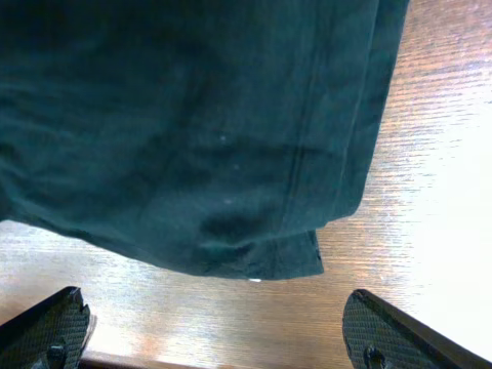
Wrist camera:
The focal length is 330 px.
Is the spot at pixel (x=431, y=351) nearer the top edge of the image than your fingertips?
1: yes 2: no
2

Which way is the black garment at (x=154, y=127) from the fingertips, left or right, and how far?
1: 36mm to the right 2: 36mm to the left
2

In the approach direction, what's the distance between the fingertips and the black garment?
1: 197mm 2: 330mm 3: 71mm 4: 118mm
4

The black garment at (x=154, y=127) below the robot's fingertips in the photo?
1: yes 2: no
2

